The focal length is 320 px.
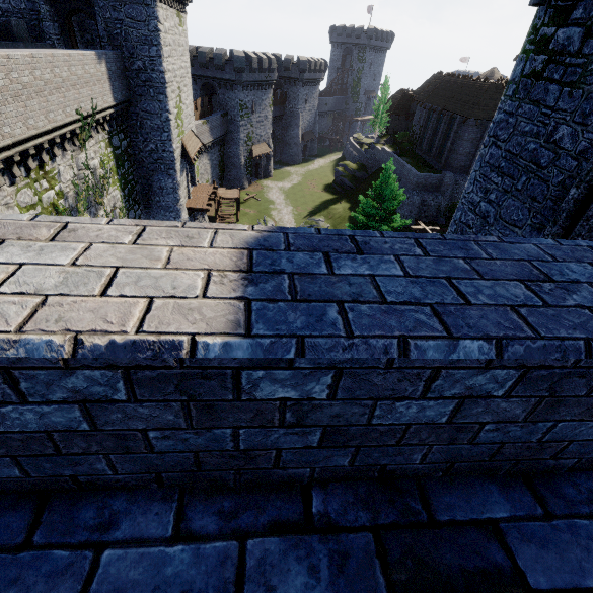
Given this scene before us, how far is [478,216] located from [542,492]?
341 inches

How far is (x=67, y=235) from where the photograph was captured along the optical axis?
5.07ft

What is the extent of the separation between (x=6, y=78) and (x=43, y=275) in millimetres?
15127

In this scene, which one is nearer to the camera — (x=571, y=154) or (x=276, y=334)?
(x=276, y=334)

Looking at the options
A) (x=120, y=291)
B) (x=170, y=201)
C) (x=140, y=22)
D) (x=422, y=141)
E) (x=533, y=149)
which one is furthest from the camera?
(x=422, y=141)

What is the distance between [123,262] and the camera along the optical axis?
4.63 ft

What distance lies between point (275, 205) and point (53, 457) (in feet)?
156

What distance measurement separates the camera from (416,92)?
53.4 m

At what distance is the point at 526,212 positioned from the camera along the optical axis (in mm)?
7416

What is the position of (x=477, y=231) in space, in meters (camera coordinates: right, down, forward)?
(4.97, -1.79, 9.00)

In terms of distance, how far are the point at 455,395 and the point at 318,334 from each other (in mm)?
666

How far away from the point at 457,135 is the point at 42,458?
45.5 metres

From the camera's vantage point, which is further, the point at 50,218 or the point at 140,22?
the point at 140,22

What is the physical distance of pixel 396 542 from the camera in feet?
5.16

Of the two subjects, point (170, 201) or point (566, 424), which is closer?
point (566, 424)

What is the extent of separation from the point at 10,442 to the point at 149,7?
86.2ft

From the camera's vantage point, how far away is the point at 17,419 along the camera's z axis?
1.20 m

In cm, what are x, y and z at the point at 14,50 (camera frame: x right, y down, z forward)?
(-1060, -926, 1190)

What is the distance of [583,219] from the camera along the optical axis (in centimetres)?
591

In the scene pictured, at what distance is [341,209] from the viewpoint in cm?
4598

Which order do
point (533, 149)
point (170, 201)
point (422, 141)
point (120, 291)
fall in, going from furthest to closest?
point (422, 141) → point (170, 201) → point (533, 149) → point (120, 291)

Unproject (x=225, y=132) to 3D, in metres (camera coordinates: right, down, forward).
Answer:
(-10.07, -23.24, 45.48)

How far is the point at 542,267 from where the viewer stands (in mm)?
1754
